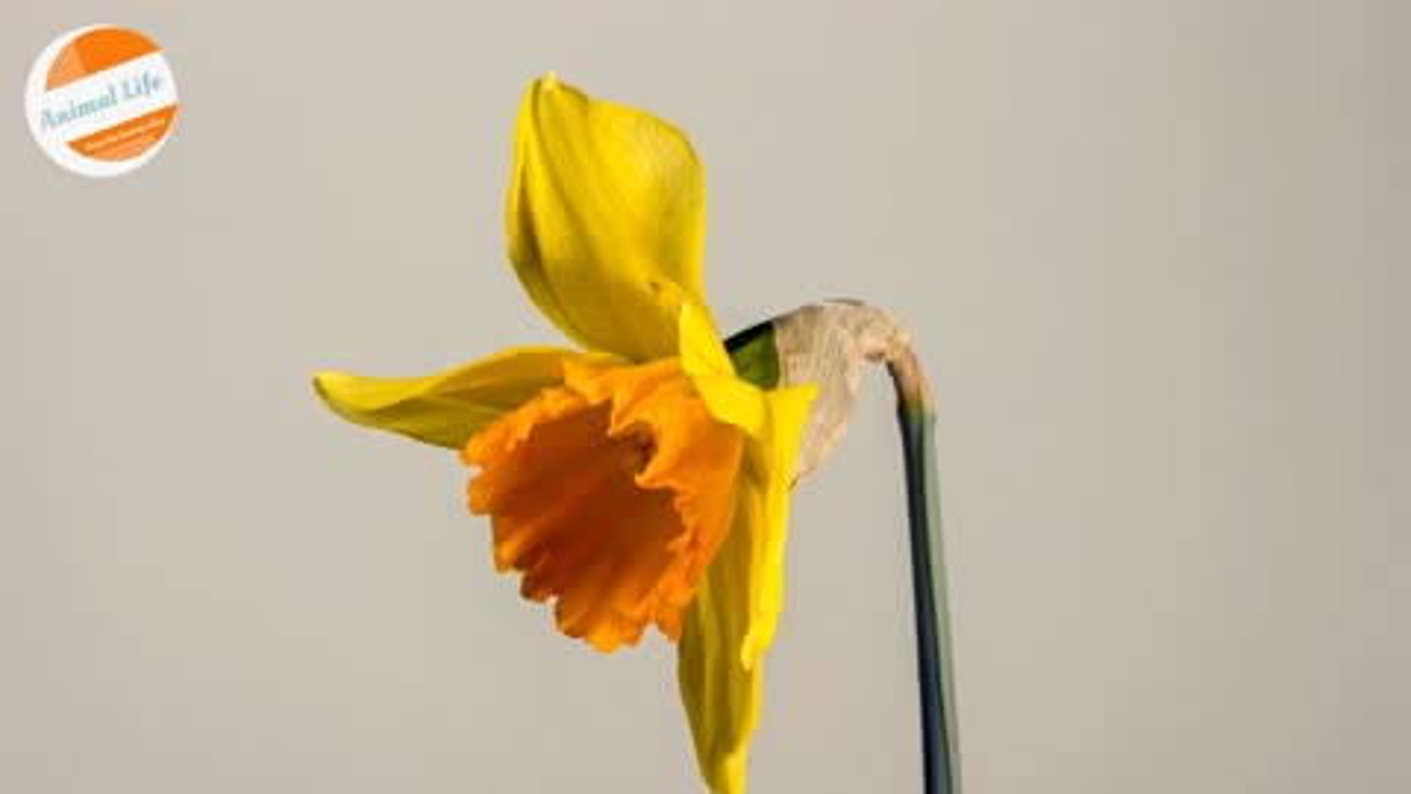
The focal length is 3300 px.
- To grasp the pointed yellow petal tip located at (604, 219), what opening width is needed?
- 26mm
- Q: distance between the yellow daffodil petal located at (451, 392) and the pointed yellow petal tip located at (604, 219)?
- 31mm
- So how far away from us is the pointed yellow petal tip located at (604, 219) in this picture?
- 424mm
